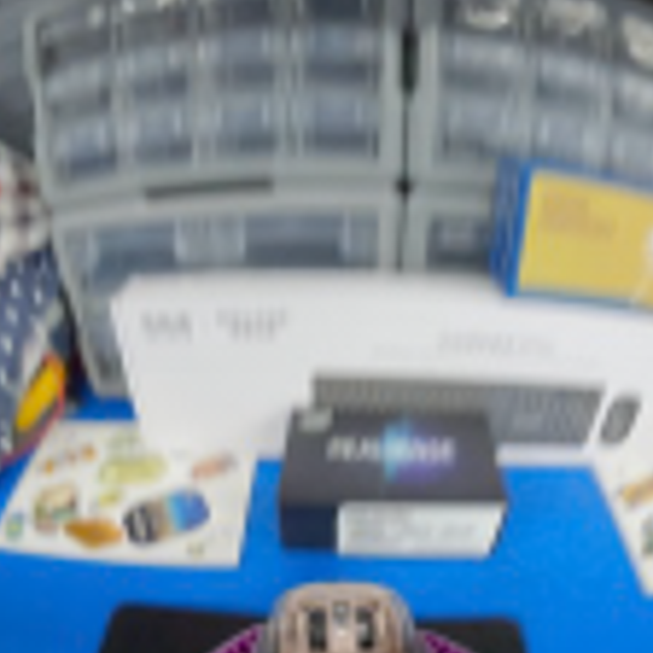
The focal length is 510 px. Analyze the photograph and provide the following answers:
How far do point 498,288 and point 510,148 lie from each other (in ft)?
0.345

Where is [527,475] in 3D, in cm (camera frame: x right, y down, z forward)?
(16.3, 11.4, 37.6)

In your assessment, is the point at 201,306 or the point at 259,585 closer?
the point at 259,585

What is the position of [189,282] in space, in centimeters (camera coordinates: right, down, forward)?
(-10.1, -3.5, 37.1)

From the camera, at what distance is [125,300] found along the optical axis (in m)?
0.348

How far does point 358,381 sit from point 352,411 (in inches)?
0.88

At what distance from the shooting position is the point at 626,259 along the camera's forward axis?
30.0 centimetres

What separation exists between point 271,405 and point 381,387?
84mm

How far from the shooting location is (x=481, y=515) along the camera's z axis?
28.8cm

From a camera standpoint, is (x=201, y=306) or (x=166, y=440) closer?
(x=201, y=306)

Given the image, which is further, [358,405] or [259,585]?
[358,405]

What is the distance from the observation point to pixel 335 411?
0.365 m

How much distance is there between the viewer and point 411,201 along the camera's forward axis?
1.188 ft

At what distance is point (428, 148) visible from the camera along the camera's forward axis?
34.3 centimetres

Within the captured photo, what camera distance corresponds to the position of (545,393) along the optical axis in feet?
1.159

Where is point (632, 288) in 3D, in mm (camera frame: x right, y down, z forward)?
(210, -37, 309)

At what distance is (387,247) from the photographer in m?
0.378

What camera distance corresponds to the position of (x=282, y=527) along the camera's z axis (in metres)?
0.305

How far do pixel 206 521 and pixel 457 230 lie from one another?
281mm

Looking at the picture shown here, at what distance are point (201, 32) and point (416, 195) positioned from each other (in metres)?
0.199

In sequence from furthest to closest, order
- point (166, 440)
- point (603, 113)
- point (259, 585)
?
point (166, 440) → point (603, 113) → point (259, 585)

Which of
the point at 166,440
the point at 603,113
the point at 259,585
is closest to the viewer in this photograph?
the point at 259,585

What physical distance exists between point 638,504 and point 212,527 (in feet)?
1.105
